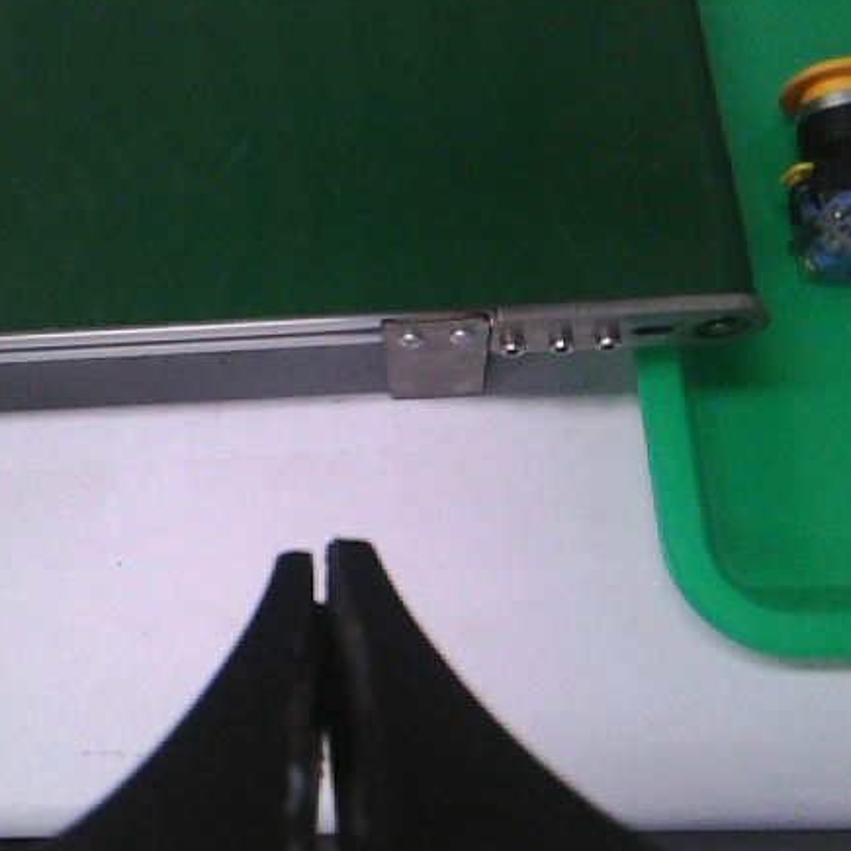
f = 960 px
The green tray near (795, 501) vs. the bolted metal end bracket: which is farther from the gripper fingertips?
[A] the bolted metal end bracket
[B] the green tray
B
Can you tell me which way the gripper should slide sideways to avoid the button?
[A] left
[B] right
A
With a forward move of 10 cm, do the fingertips end up beyond where they'd be level with the button?
[A] No
[B] Yes
A
In the image, should the green tray near (795, 501) move up or down to reach the button?
[A] up
[B] down
A
